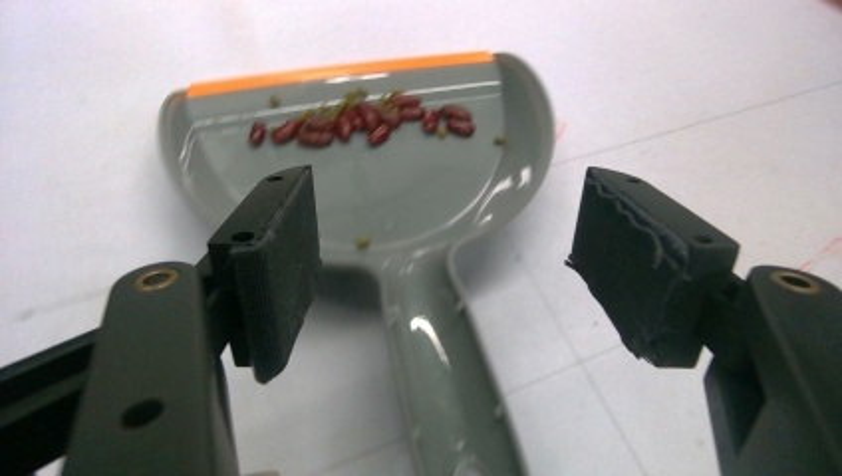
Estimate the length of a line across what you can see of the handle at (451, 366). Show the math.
Actual size: about 3.3 cm
Edges: (398, 378), (483, 359)
Size in the image = sqrt((483 - 398)^2 + (378 - 359)^2) = 87 px
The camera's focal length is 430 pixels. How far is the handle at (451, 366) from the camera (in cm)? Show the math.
Depth = focal length * actual size / size in the image = 430 * 3.3 / 87 = 16.3 cm
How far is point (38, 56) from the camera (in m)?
0.241
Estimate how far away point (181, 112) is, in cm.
21.9
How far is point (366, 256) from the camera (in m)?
0.186
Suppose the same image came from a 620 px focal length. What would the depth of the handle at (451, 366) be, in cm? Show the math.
Depth = focal length * actual size / size in the image = 620 * 3.3 / 87 = 23.5 cm
